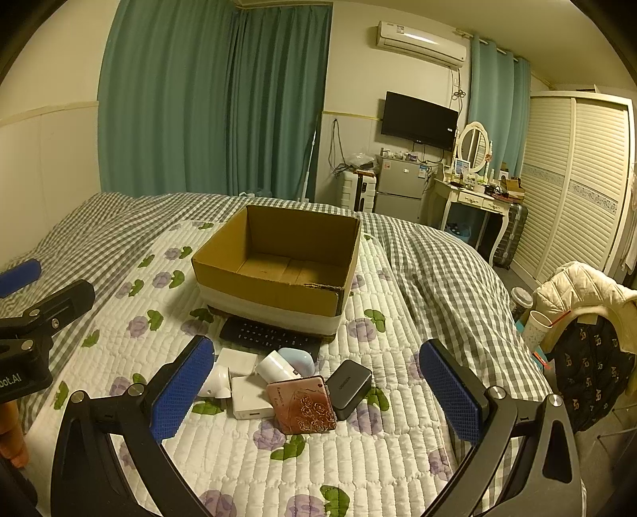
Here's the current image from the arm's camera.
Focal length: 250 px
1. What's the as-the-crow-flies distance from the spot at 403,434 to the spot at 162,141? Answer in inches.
Best guess: 68.4in.
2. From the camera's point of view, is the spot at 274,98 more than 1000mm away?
Yes.
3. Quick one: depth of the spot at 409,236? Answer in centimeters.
Around 64.6cm.
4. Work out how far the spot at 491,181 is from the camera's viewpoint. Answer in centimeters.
Depth: 192.9cm.
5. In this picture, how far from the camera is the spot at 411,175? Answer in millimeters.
It's about 1861mm away.
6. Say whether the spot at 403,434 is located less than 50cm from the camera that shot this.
Yes.
